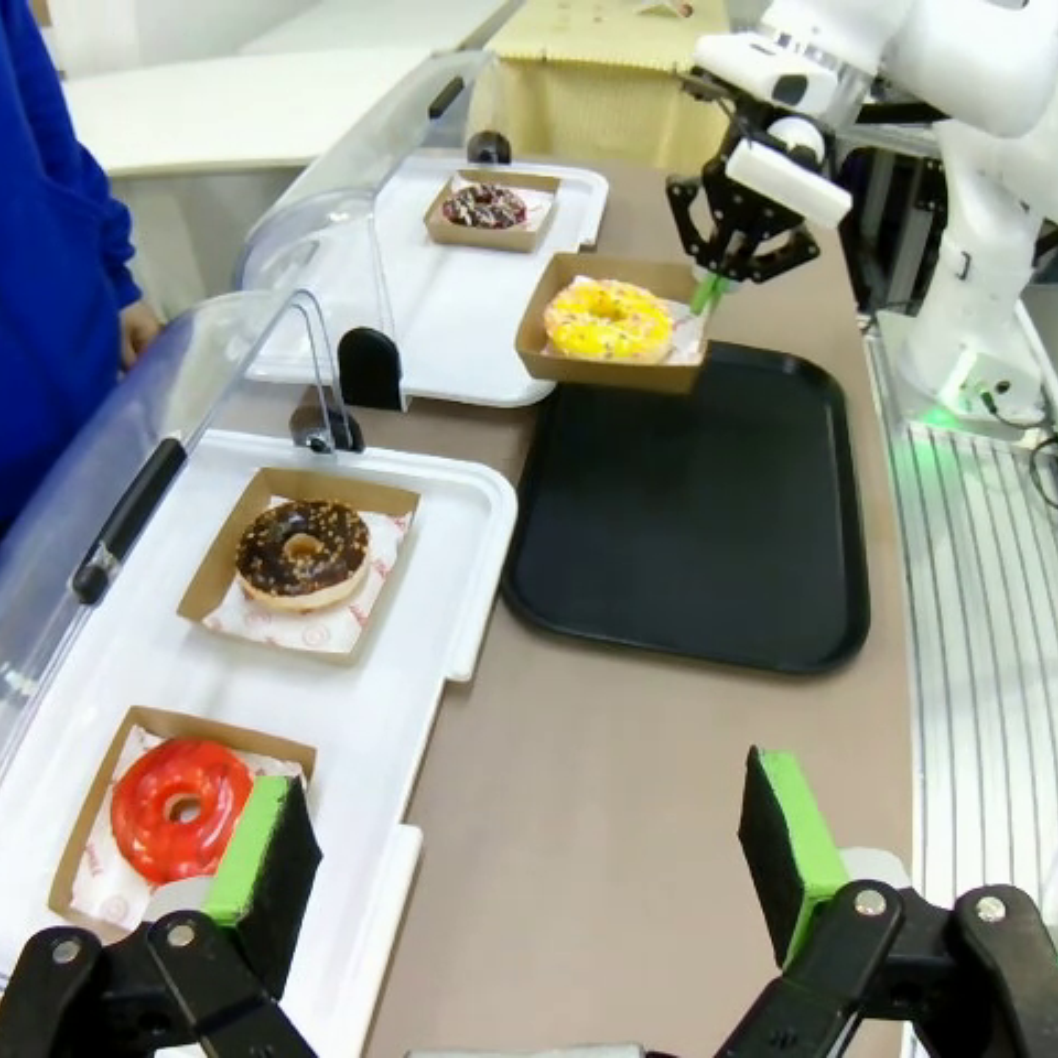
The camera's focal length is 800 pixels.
| object width the yellow donut at [600, 318] (inches) | 3.6 |
| shallower of the yellow donut at [600, 318] and the red donut at [179, 803] | red donut |
| the shallow square brown cardboard holder at [668, 281] distance from lens (inches) | 24.6 |
| distance between the yellow donut at [600, 318] and the shallow square brown cardboard holder at [668, 281] (inches) | 4.1 |
